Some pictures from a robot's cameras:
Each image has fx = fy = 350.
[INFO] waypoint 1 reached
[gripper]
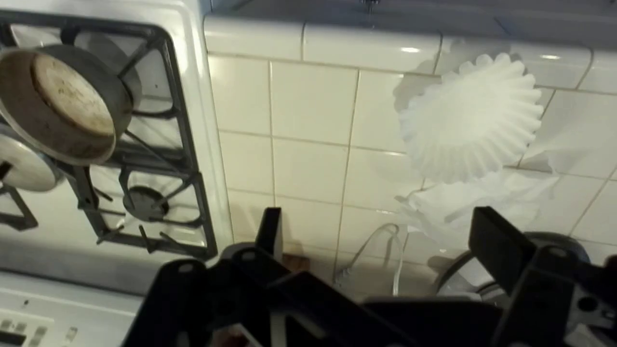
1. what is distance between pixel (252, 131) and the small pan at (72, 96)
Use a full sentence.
The 3D distance between pixel (252, 131) and the small pan at (72, 96) comes to 235 millimeters.
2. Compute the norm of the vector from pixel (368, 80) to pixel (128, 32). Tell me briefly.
Pixel (368, 80) and pixel (128, 32) sit about 287 millimeters from each other.
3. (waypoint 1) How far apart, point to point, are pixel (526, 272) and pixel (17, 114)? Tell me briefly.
The Euclidean distance from pixel (526, 272) to pixel (17, 114) measures 568 millimeters.
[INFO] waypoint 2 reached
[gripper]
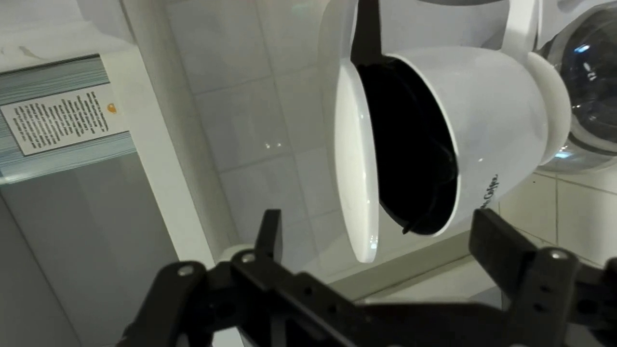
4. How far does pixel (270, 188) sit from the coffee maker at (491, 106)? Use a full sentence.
As the crow flies, the coffee maker at (491, 106) to pixel (270, 188) is 353 millimeters.
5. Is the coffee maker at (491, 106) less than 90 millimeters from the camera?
no
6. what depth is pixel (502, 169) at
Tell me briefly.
Pixel (502, 169) lies at roughly 226 millimeters from the camera.
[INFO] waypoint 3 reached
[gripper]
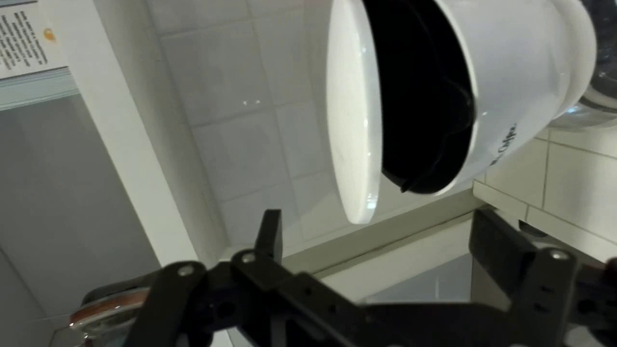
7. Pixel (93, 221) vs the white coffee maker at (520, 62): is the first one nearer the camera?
no
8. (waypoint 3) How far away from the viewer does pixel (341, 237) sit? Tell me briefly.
From the lens, pixel (341, 237) is about 594 millimeters away.
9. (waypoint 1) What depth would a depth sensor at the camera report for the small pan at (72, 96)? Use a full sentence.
The distance between the lens and the small pan at (72, 96) is 461 millimeters.
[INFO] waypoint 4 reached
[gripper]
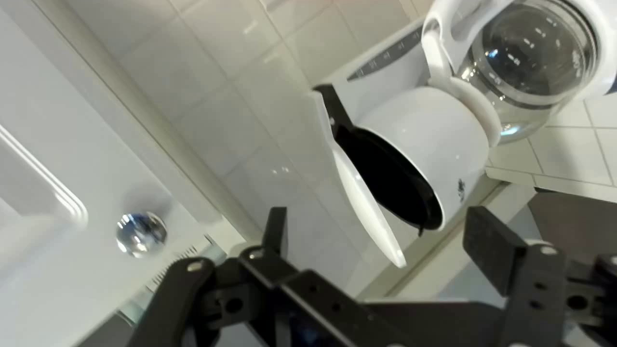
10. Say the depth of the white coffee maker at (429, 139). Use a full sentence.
The camera is separated from the white coffee maker at (429, 139) by 328 millimeters.
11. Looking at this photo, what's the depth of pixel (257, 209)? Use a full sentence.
The distance from the camera to pixel (257, 209) comes out to 599 millimeters.
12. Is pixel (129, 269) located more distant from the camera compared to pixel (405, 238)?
no
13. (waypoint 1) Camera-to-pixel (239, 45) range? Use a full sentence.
The distance from the camera to pixel (239, 45) comes out to 418 millimeters.
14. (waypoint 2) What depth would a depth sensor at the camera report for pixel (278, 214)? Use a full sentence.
The estimated depth of pixel (278, 214) from the camera is 151 millimeters.
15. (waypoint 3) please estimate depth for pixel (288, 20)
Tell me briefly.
In camera coordinates, pixel (288, 20) has a depth of 443 millimeters.
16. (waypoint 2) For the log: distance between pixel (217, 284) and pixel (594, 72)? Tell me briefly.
The 3D distance between pixel (217, 284) and pixel (594, 72) comes to 315 millimeters.
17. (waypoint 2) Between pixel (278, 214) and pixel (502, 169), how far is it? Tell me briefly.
The 3D distance between pixel (502, 169) and pixel (278, 214) comes to 157 millimeters.
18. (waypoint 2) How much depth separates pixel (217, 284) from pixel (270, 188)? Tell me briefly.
Depth-wise, pixel (270, 188) exceeds pixel (217, 284) by 413 millimeters.
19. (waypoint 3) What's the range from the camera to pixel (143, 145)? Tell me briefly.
Pixel (143, 145) lies at roughly 167 millimeters from the camera.
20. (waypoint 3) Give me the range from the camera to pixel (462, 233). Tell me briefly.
From the lens, pixel (462, 233) is about 664 millimeters away.
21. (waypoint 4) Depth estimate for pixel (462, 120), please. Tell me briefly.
The scene depth at pixel (462, 120) is 345 millimeters.
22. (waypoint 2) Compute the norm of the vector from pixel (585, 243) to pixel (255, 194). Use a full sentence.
Measured point to point, pixel (585, 243) and pixel (255, 194) are 470 millimeters apart.
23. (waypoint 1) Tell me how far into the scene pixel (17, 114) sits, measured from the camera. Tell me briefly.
The camera sees pixel (17, 114) at a depth of 451 millimeters.
